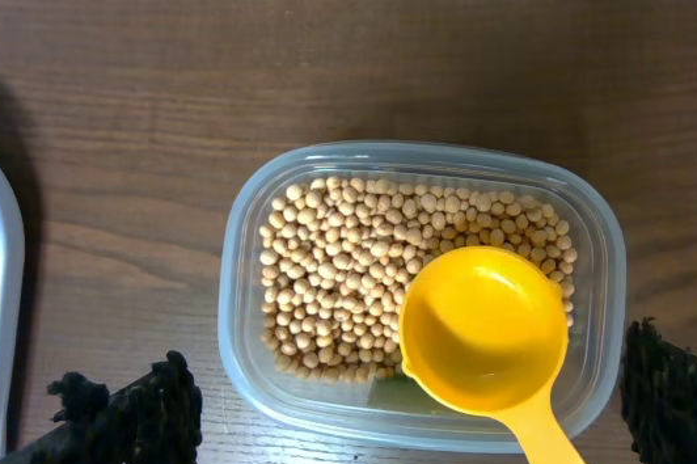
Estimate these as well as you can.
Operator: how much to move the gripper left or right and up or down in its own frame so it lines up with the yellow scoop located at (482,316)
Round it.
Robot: right: 0.04m and down: 0.03m
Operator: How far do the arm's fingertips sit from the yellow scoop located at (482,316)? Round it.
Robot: roughly 0.09m
